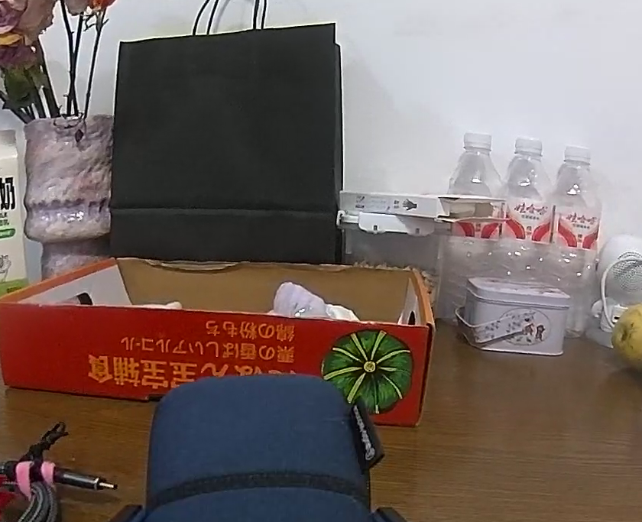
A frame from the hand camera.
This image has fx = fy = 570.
- From this vantage point, how far off is the point at <49, 289>? No need to be exact.
- About 46 centimeters
- Judging from the image, how far is the point at <557, 508> from the point at <568, 485>? No need to be exact.
- About 3 centimeters
- How big is the depth gap between the point at <314, 121> and the point at <568, 485>? No need to be exact.
- About 27 centimeters
- What's the extra depth of the point at <307, 192> beyond the point at <557, 508>? No need to be exact.
- About 31 centimeters
- Which of the point at <467, 497> and the point at <14, 193> is the camera farther from?
- The point at <14, 193>
- I'm wondering how far the point at <14, 193> is from the point at <307, 192>. No need to be exact.
- About 34 centimeters
